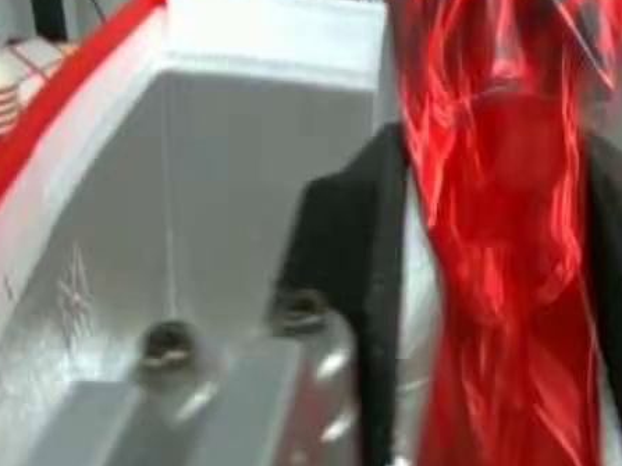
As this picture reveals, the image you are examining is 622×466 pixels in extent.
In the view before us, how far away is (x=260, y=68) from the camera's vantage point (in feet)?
0.960

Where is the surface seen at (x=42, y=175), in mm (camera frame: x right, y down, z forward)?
(-80, -14, 223)

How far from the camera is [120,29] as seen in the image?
277 mm

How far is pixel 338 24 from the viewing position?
0.982ft

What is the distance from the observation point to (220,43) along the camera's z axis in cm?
29.3

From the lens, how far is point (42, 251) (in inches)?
8.67

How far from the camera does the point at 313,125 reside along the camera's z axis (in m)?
0.303

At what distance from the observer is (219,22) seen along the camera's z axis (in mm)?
295

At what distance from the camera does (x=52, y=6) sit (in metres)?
1.299

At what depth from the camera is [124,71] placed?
0.269m
